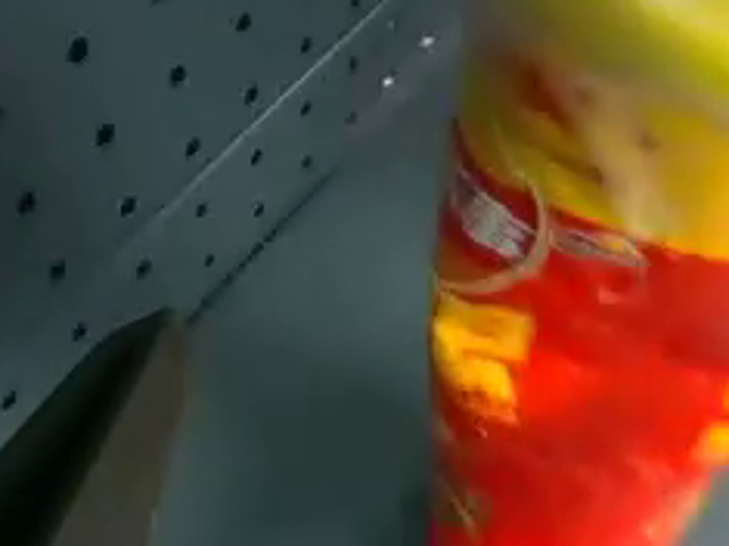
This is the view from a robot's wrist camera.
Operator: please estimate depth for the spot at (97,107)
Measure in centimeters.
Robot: Roughly 24.3 cm from the viewpoint.
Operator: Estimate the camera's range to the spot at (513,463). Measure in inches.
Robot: I'd estimate 7.4 in.
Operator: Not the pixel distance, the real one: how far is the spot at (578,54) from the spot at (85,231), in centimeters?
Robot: Just about 16.9 cm.
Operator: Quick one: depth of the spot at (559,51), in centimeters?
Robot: 11.8 cm, roughly.
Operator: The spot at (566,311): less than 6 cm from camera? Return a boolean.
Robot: false
